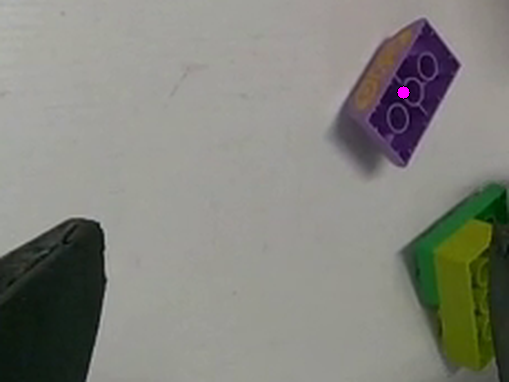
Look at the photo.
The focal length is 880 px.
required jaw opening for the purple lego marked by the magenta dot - 0.038 meters.
